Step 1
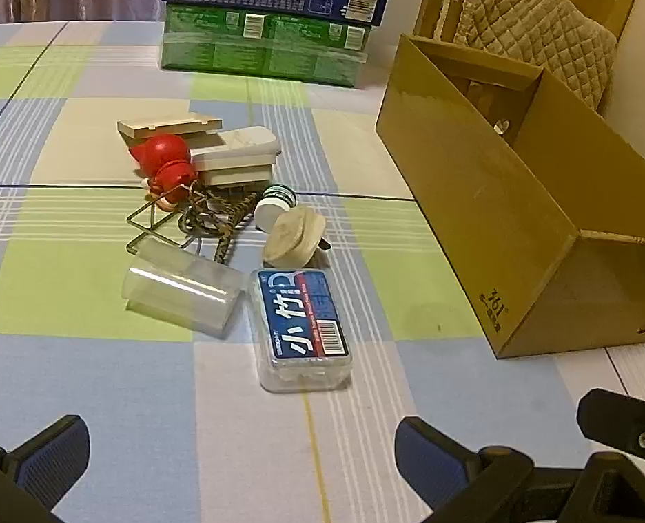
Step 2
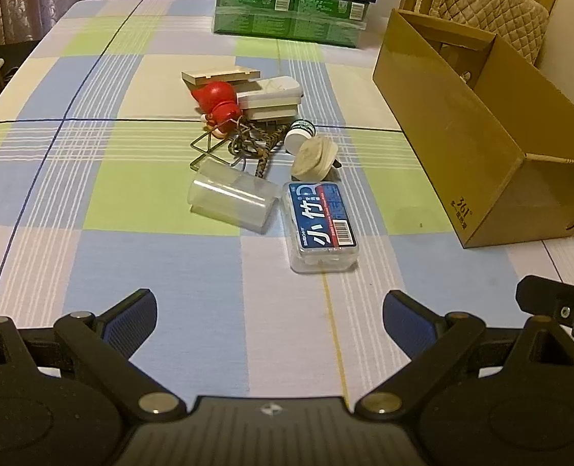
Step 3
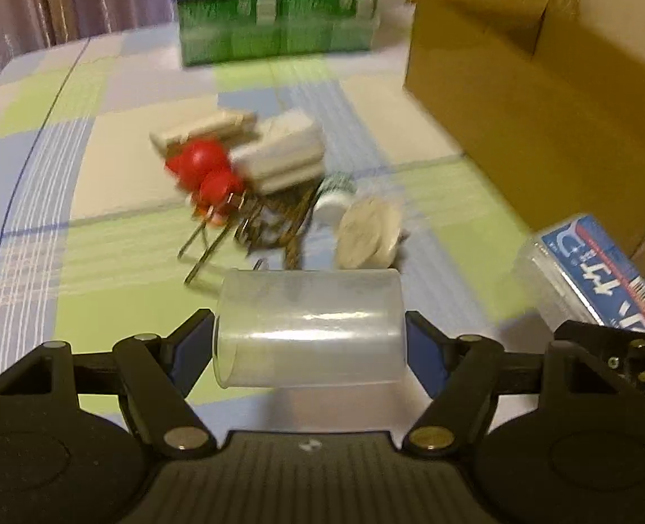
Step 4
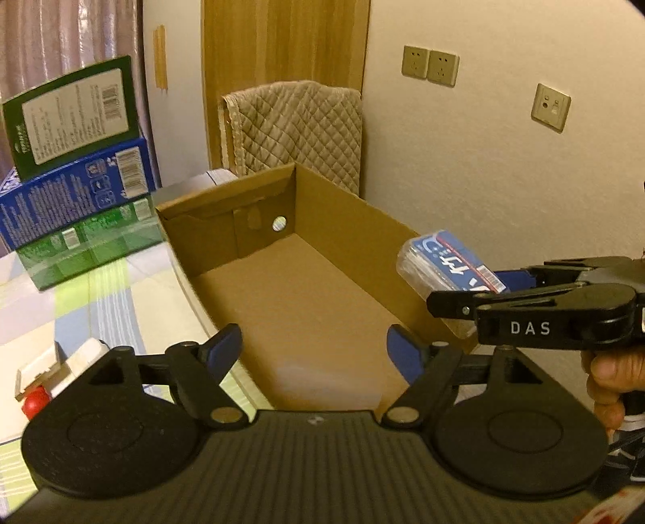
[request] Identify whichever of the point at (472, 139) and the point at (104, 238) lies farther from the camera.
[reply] point at (472, 139)
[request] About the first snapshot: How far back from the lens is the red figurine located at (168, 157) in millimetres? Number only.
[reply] 421
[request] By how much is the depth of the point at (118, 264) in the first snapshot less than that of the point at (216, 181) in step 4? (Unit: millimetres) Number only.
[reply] 273
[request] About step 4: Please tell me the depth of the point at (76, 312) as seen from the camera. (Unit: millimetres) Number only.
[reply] 337
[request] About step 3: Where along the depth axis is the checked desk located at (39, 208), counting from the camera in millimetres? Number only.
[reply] 316
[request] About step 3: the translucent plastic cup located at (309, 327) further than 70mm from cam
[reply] yes
